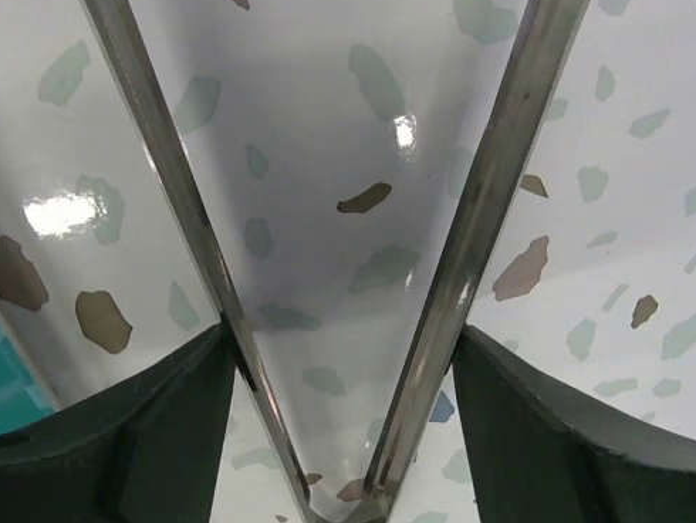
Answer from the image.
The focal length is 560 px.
Which is farther from the spot the photo was taken from, the spot at column 189, row 418 or the spot at column 145, row 321?
Answer: the spot at column 145, row 321
Let me know the depth of the spot at column 689, row 357. Answer in cm. Roughly is fine.
Answer: about 19 centimeters
Which one is more distant from the lens: the spot at column 151, row 286 or the spot at column 401, row 452?
Answer: the spot at column 401, row 452
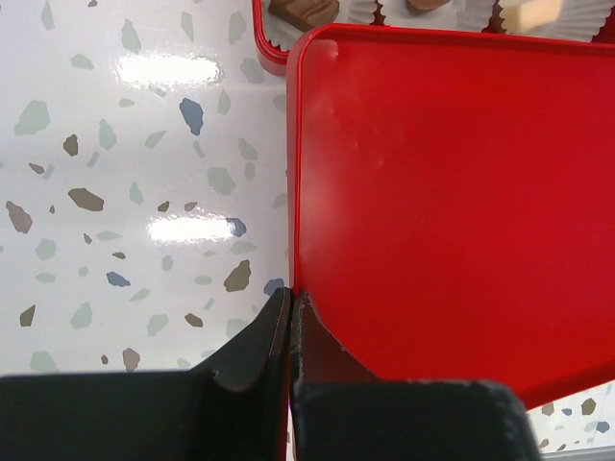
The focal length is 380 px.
Which is farther from the spot the photo was taken from, the spot at column 318, row 154 or the spot at column 12, row 247?
Answer: the spot at column 12, row 247
Let me know the depth of the spot at column 385, row 360. Answer in cm. Roughly is fine.
Answer: about 18 centimeters
Which one is more distant from the lens: the spot at column 64, row 183 or the spot at column 593, row 173?
Answer: the spot at column 64, row 183
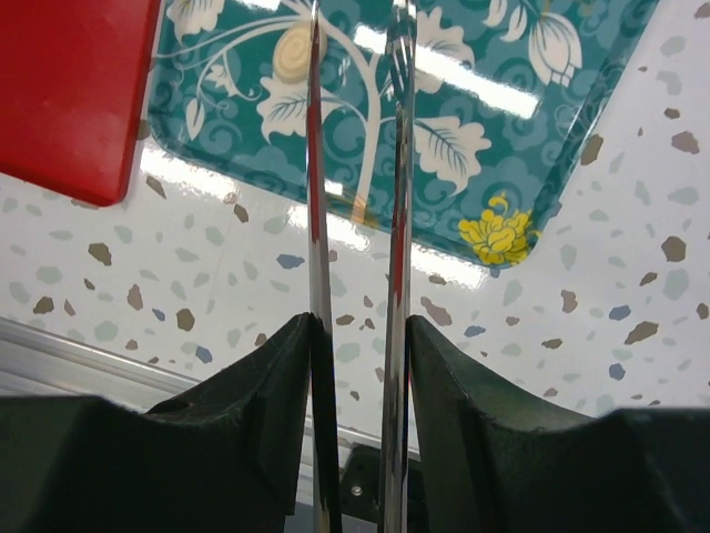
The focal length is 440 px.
Which is farther from the spot the photo was taken from, the spot at column 354, row 19 or the spot at column 61, row 243?
Answer: the spot at column 61, row 243
Let me know the depth of the spot at column 151, row 178. Answer in cm. Roughly is fine.
Answer: about 30 centimeters
Which one is more distant from the lens: the spot at column 165, row 160 or the spot at column 446, row 412?
Answer: the spot at column 165, row 160
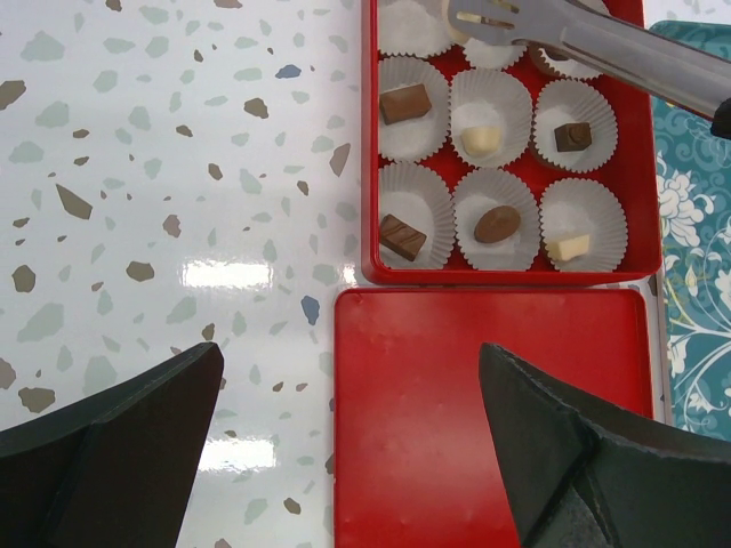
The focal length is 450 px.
Which is farther from the spot the photo was taken from, the spot at column 229, row 287 or the spot at column 625, row 50?
Answer: the spot at column 229, row 287
Let me know the depth of the spot at column 192, row 440. Answer in cm. Roughly is fine.
Answer: about 12 centimeters
